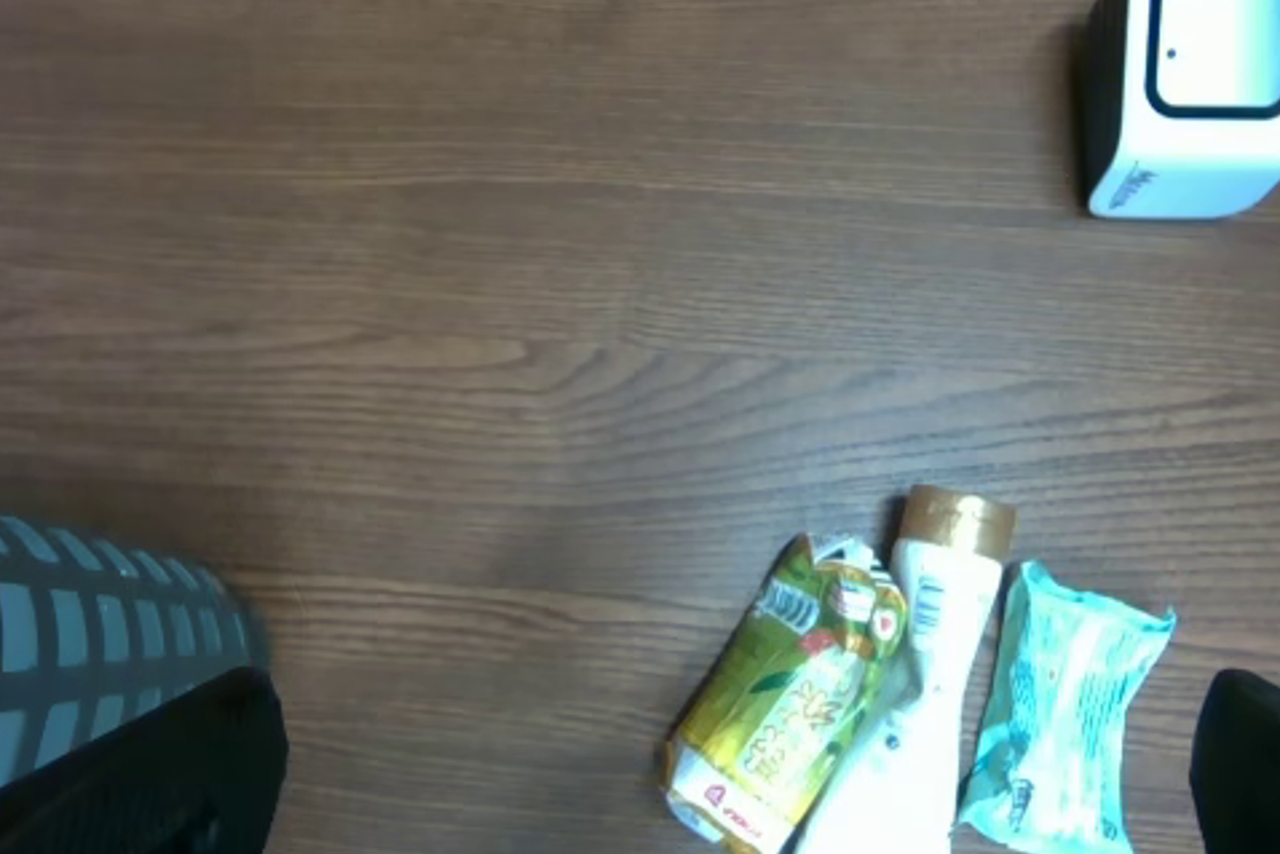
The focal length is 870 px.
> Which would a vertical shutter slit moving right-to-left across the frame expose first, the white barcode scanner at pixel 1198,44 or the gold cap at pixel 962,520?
the white barcode scanner
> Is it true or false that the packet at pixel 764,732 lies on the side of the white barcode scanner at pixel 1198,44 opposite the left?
false
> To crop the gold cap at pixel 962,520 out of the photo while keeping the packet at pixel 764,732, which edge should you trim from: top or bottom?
top
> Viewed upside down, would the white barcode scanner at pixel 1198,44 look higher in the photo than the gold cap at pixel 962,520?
no
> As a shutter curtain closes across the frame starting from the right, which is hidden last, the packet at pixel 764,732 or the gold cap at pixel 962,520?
the packet
